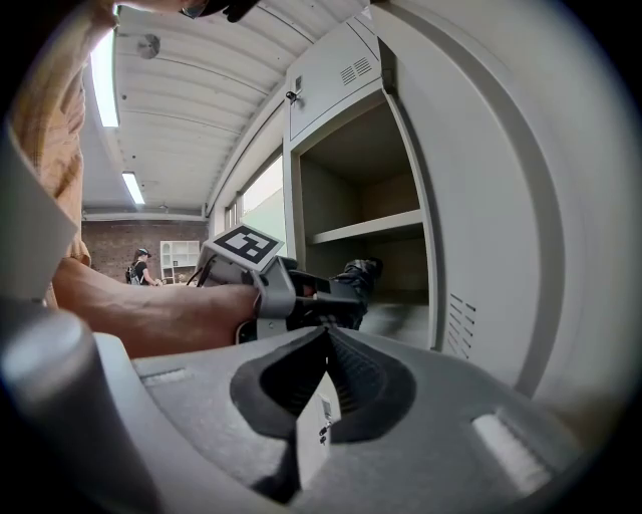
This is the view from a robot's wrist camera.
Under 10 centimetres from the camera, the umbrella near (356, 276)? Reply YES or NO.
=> NO.
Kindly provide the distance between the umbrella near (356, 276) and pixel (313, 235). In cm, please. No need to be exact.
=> 17
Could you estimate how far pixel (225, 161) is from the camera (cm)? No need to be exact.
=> 219
